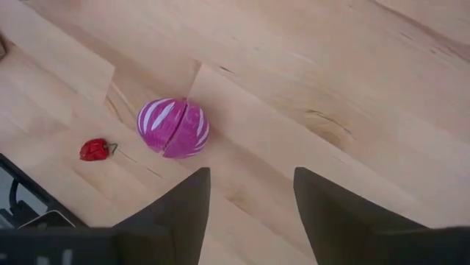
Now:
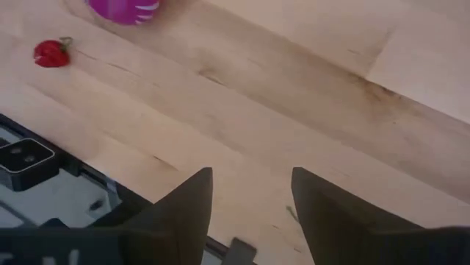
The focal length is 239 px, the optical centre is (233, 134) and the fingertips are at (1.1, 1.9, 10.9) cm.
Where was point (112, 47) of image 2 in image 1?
[153, 157]
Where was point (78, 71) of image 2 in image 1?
[116, 166]
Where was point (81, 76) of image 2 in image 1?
[118, 171]
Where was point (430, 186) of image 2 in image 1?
out of view
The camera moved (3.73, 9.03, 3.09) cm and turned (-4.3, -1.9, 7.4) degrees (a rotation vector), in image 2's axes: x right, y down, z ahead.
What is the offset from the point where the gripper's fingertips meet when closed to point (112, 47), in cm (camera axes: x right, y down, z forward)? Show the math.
Match in image 1: (153, 157)
Lens distortion: small
Without the rotation = (153, 157) rotated by (4.3, 1.9, -7.4) degrees = (165, 148)
Shift in y = 148 - 47 = 101 px
Pixels from centre = 148 - 134 = 14 px
Depth = (focal length * move down - pixels from centre * move ahead) / shift = (239 * 9.03 - 14 * 3.09) / 101 = (2158.17 - 43.26) / 101 = 2114.91 / 101 = 20.9 cm
Right of the camera = (x - centre x) * depth / focal length = (112 - 233) * 20.9 / 239 = -10.6 cm
Down from the camera = (y - centre y) * depth / focal length = (47 - 134) * 20.9 / 239 = -7.6 cm
Offset = (right, down, depth) - fingertips = (-10.6, -7.6, 20.9) - (1.1, 1.9, 10.9) = (-11.7, -9.5, 10.0) cm
Between the fingers? no
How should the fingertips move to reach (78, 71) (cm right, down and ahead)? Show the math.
Match in image 1: (116, 166)
Lens distortion: small
Without the rotation = (116, 166) rotated by (4.3, 1.9, -7.4) degrees = (130, 161)
Shift in y = 161 - 71 = 90 px
Pixels from centre = 161 - 134 = 27 px
Depth = (focal length * move down - pixels from centre * move ahead) / shift = (239 * 9.03 - 27 * 3.09) / 90 = (2158.17 - 83.43) / 90 = 2074.74 / 90 = 23.1 cm
Right of the camera ~ -15.2 cm
Down from the camera ~ -6.1 cm
Offset = (right, down, depth) - fingertips = (-15.2, -6.1, 23.1) - (1.1, 1.9, 10.9) = (-16.3, -8.0, 12.2) cm
Between the fingers? no
